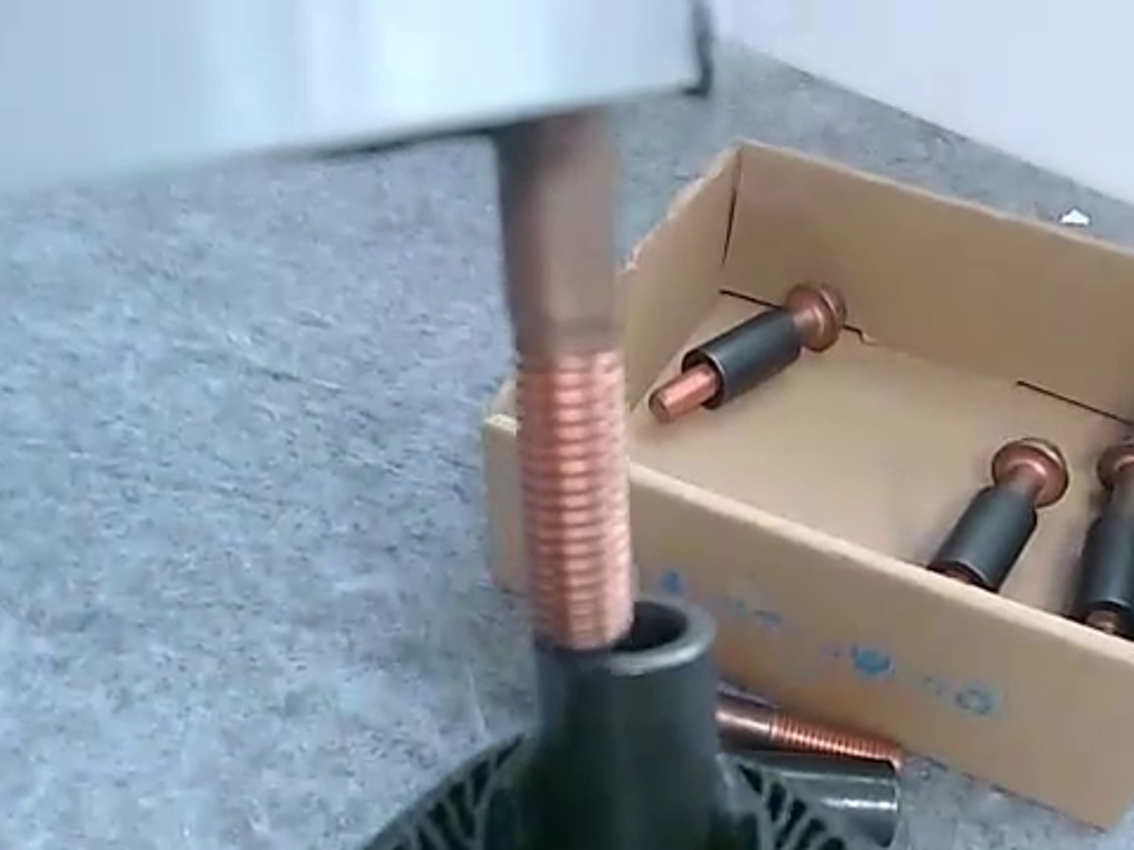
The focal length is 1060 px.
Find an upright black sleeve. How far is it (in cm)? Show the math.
Position in the image: (633, 787)
Endpoints: (536, 782), (725, 782)
Size in the image = 725 − 536 = 189 px
Real size ≈ 1.9 cm
Depth = focal length × real size ÷ size in the image = 1060 × 1.9 ÷ 189 = 10.7 cm
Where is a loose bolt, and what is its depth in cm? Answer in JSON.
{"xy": [822, 737], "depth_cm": 23.0}
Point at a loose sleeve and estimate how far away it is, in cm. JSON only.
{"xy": [879, 808], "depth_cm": 21.8}
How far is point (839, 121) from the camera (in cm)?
45.7
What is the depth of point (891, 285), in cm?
32.6
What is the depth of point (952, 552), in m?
0.255
